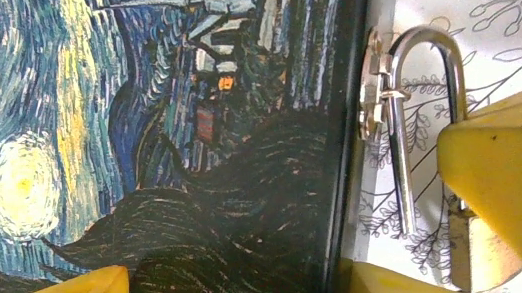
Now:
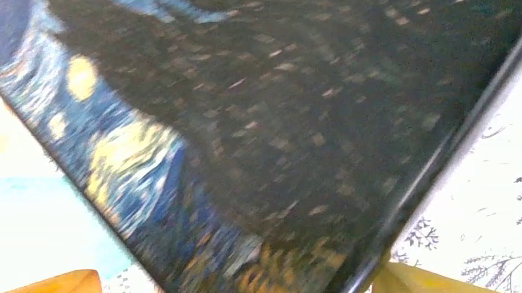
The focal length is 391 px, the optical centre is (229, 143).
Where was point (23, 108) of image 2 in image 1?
out of view
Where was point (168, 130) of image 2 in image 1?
out of view
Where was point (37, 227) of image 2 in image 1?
out of view
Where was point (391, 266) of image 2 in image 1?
on the gripper
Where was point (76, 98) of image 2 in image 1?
out of view
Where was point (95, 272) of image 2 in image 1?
on the gripper
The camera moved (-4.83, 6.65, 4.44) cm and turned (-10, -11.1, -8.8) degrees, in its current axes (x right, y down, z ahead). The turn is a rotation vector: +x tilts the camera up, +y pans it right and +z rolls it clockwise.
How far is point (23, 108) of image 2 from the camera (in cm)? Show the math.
In image 1: out of view, so can't triangulate
Depth by eye: about 14.6 cm
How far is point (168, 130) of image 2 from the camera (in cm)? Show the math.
In image 1: out of view, so can't triangulate
Depth by eye: about 10.0 cm
